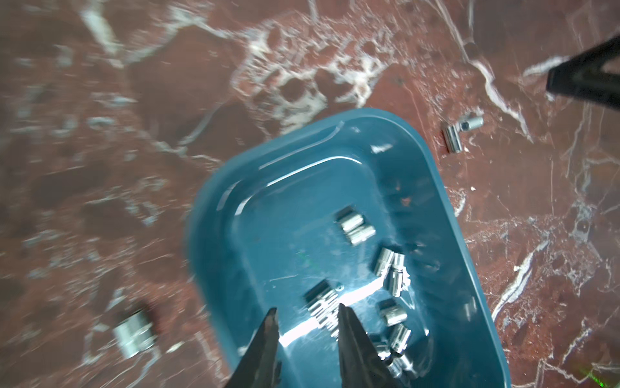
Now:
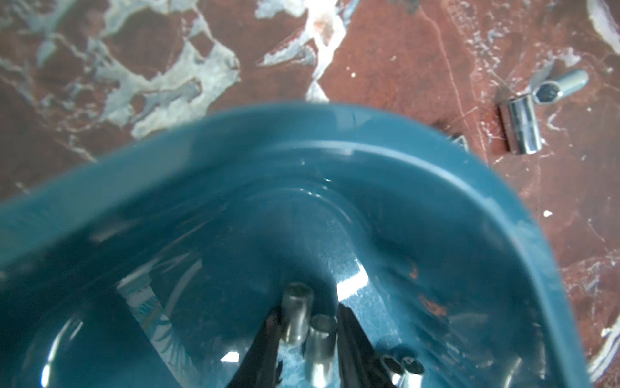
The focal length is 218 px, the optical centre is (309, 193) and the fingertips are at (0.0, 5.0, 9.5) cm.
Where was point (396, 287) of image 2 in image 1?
[391, 205]
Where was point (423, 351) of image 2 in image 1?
[405, 245]
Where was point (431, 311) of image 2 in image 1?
[405, 205]
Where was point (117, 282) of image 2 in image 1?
[268, 183]
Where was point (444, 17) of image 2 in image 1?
[415, 89]
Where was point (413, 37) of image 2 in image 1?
[400, 96]
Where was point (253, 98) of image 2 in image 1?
[331, 115]
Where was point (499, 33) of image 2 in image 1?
[441, 98]
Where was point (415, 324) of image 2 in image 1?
[400, 227]
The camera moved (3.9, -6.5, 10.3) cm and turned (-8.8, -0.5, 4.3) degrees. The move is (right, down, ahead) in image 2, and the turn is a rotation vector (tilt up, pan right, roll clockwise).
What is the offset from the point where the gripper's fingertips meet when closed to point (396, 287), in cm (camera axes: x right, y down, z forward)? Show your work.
In image 1: (391, 205)
Lens distortion: small
Corrected for the turn = (391, 205) rotated by (8.8, 0.5, -4.3) degrees = (393, 165)
Parallax in y = 165 − 287 = -122 px
Pixels from centre = 165 − 193 = -28 px
Depth = (focal length × move down − pixels from centre × move ahead) ÷ parallax = (218 × (-6.5) − (-28) × 10.3) ÷ (-122) = (-1417 − (-288.4)) ÷ (-122) = -1128.6 ÷ (-122) = 9.3 cm
Right of the camera ≈ 3.7 cm
Down from the camera ≈ 3.7 cm
Offset = (right, down, depth) − fingertips = (3.7, 3.7, 9.3) − (0.0, 5.0, 9.5) = (3.7, -1.3, -0.2) cm
Is that point where the fingertips would close? maybe
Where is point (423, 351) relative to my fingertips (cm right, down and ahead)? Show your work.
In image 1: (405, 245)
Lens distortion: small
Corrected for the turn = (405, 245) rotated by (8.8, 0.5, -4.3) degrees = (407, 204)
Parallax in y = 204 − 351 = -147 px
Pixels from centre = 204 − 193 = 11 px
Depth = (focal length × move down − pixels from centre × move ahead) ÷ parallax = (218 × (-6.5) − 11 × 10.3) ÷ (-147) = (-1417 − 113.3) ÷ (-147) = -1530.3 ÷ (-147) = 10.4 cm
Right of the camera ≈ 5.5 cm
Down from the camera ≈ 7.1 cm
Offset = (right, down, depth) − fingertips = (5.5, 7.1, 10.4) − (0.0, 5.0, 9.5) = (5.5, 2.1, 0.9) cm
Is that point where the fingertips would close? no
